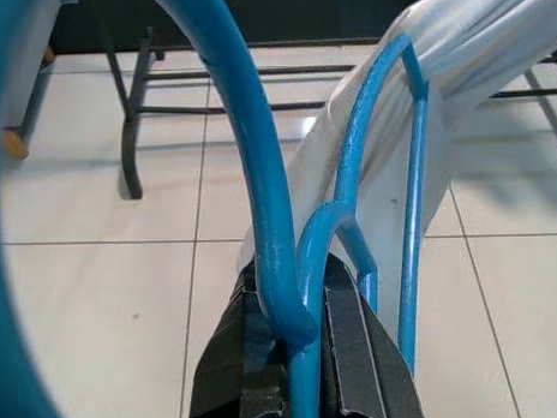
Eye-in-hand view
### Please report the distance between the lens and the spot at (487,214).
About 94.8 centimeters.

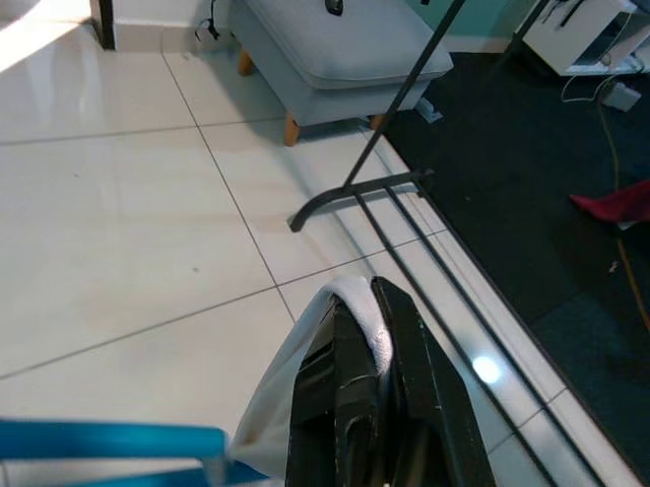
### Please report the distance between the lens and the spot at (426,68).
About 106.6 centimeters.

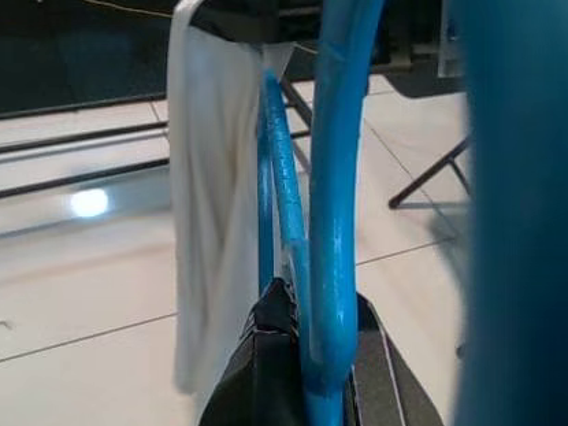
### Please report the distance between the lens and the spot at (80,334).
About 88.3 centimeters.

